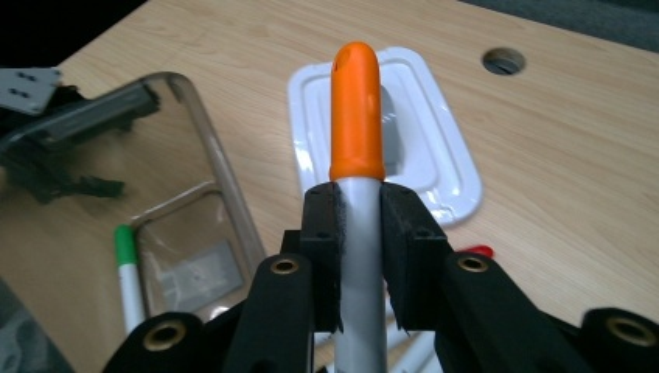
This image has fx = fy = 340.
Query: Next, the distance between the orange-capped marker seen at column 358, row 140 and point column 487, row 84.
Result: 351 mm
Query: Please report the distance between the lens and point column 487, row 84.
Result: 386 mm
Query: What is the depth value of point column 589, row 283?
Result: 271 mm
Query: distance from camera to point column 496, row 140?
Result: 347 mm
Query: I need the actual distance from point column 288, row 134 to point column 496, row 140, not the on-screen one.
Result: 222 mm
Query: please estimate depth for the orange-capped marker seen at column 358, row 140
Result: 99 mm
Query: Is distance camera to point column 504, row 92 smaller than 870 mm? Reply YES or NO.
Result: YES
